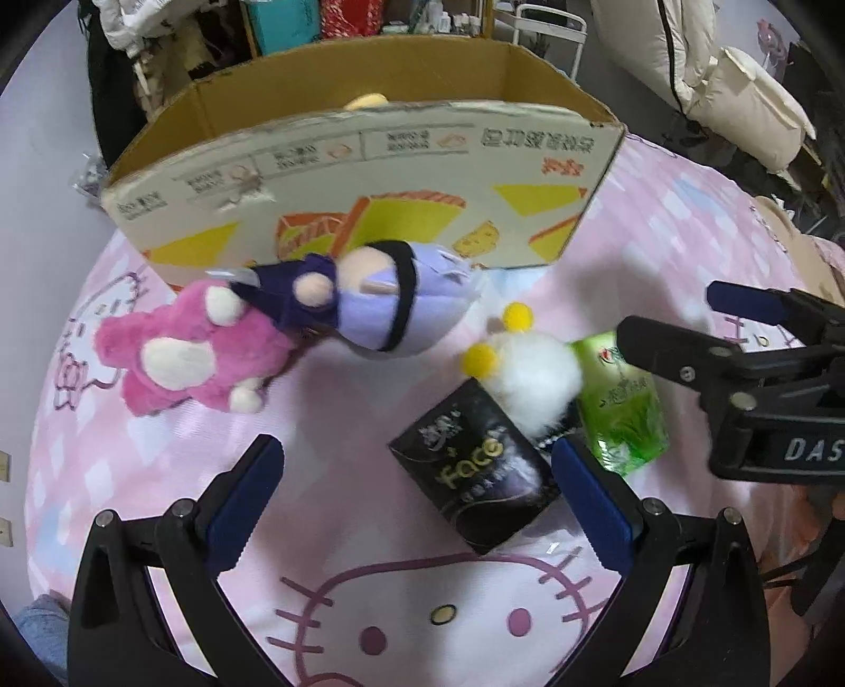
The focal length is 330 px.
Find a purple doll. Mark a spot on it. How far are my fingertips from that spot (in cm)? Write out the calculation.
Where the fingertips would meet: pixel (417, 429), depth ≈ 13.1 cm
Purple doll: pixel (391, 296), depth ≈ 11.6 cm
Ahead = object depth - fingertip depth = 11.6 - 13.1 = -1.5 cm
Right of the fingertips ≈ -0.9 cm
Down from the fingertips ≈ -5.2 cm
Distance = √(ahead² + right² + down²) = √((-1.5)² + (-0.9)² + (-5.2)²) = 5.5 cm
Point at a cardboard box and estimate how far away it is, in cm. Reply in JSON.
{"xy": [476, 160], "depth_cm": 11.7}
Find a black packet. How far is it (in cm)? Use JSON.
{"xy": [488, 480], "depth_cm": 11.5}
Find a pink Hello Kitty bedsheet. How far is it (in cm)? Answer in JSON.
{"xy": [353, 585], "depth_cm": 11.9}
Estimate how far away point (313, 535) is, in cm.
13.0
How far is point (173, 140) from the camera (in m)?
0.130
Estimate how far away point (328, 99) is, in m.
0.185
